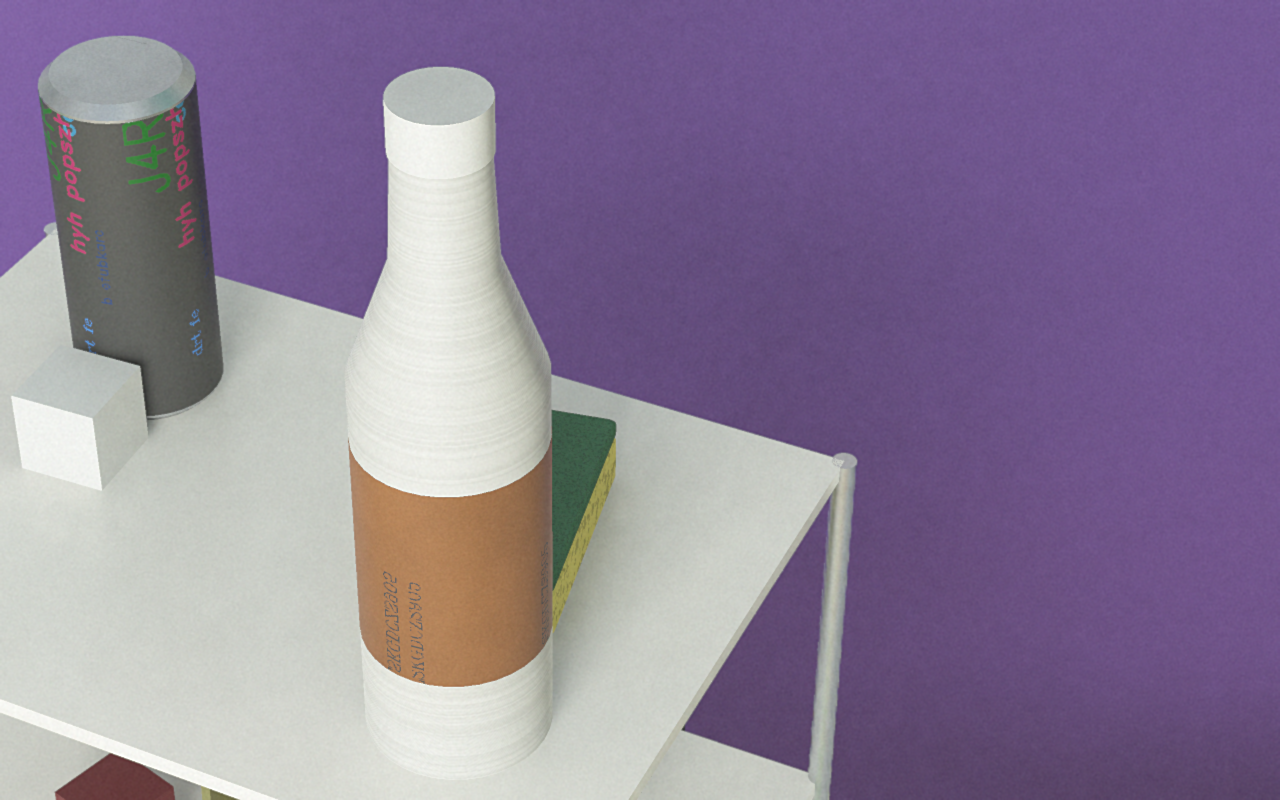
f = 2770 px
Which of these is closer to the viewer: the can at (134, 214) or the bottle at (450, 456)? Reply in plain English.
=> The bottle, it seems.
Which of these is closer to the viewer: the point at (477, 111) or the block at (80, 417)? Reply in plain English.
=> The point at (477, 111), it seems.
Which of these is closer to the viewer: the point at (598, 515) or the point at (1247, 617)? Reply in plain English.
=> The point at (598, 515), it seems.
Which of these is closer to the viewer: the point at (454, 270) or the point at (229, 164)? Reply in plain English.
=> The point at (454, 270), it seems.
What distance is there between the can at (134, 214) and the bottle at (450, 456)? Reply in plain English.
=> It comes to 21.5 centimeters.
